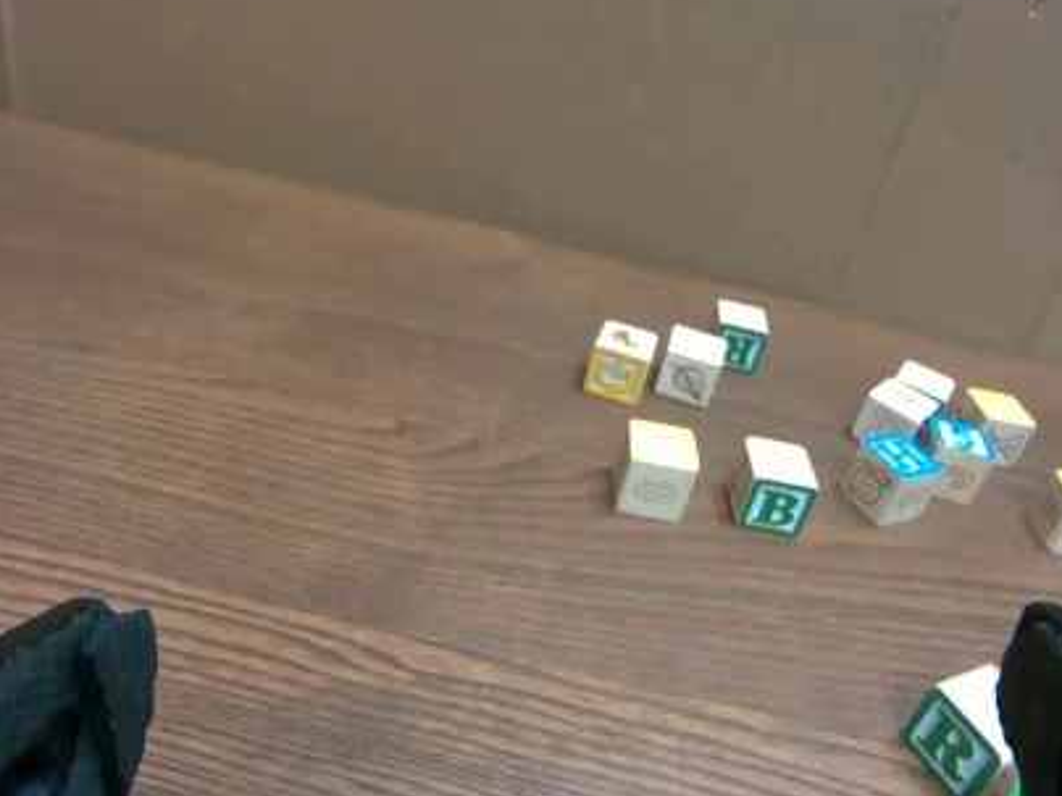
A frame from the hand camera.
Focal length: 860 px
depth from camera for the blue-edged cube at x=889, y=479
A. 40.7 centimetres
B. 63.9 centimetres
A. 40.7 centimetres
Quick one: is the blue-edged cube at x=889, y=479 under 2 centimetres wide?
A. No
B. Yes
A. No
